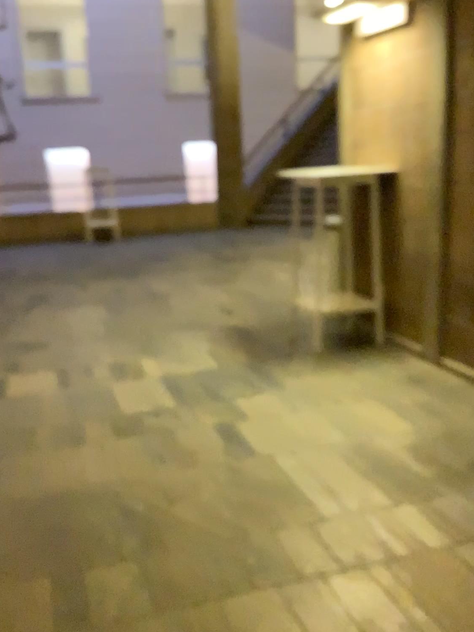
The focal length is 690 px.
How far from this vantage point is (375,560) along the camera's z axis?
2.30 meters

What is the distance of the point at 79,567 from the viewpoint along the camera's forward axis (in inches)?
91.4

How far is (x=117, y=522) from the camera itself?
2592 millimetres

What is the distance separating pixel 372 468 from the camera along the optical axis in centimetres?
295

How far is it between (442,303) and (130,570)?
260 cm

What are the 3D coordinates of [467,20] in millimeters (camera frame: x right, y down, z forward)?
(1179, -1512, 3587)

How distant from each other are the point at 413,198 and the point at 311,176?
660mm

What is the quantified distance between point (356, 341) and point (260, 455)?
1855mm

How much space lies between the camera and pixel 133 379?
168 inches

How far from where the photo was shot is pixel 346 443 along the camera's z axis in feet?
10.6

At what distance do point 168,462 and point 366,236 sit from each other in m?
2.36

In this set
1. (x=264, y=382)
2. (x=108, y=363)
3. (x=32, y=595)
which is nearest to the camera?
(x=32, y=595)

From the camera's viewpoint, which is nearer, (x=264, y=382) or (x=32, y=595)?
(x=32, y=595)

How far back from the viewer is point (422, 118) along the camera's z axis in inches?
159

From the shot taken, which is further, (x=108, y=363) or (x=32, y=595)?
(x=108, y=363)

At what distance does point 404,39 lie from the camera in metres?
4.13

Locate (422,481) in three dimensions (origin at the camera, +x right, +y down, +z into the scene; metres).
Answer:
(0.76, 0.67, 2.82)

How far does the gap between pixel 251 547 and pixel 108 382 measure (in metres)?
2.05

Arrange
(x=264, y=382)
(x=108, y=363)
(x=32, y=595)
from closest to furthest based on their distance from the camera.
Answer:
(x=32, y=595), (x=264, y=382), (x=108, y=363)

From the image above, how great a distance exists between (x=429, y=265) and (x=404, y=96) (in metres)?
1.03

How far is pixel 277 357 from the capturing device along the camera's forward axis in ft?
15.0

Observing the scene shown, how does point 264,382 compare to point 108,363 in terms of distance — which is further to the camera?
point 108,363

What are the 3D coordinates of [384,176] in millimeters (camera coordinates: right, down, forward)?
(972, -919, 4584)
